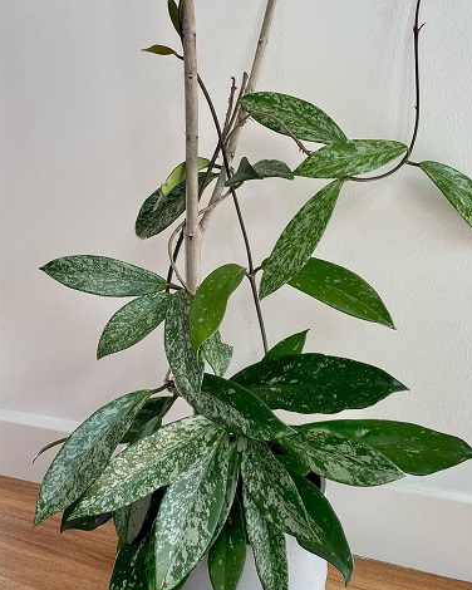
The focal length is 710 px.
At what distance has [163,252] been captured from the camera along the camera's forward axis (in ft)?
3.72

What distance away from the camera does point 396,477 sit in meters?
0.67

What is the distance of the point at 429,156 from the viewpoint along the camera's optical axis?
0.93 meters

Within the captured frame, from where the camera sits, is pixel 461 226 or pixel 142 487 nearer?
pixel 142 487

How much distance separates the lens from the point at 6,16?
112 cm

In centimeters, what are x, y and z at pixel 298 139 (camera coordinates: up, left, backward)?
(18, -7, -84)

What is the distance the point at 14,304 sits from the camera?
1299 mm

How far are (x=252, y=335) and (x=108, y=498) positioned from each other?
0.48m

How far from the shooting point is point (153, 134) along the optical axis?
1.08 m

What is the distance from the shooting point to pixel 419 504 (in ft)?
3.52

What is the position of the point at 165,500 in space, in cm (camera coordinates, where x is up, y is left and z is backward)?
(-20, 7, -69)

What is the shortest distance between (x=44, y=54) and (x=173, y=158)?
0.27 metres

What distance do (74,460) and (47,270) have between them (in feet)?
0.70

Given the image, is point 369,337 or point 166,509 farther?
point 369,337

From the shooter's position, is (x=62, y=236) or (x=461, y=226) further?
(x=62, y=236)

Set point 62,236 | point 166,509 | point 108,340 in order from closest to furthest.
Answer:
1. point 166,509
2. point 108,340
3. point 62,236

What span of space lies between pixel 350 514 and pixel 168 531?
53 cm

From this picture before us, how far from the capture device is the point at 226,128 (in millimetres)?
881

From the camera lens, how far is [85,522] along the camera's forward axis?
0.87m

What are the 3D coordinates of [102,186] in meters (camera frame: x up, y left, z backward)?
(0.17, 0.21, -1.15)

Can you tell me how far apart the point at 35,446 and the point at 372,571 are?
66cm

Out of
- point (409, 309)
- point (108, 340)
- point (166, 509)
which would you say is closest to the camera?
point (166, 509)

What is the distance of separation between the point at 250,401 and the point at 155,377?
0.55m
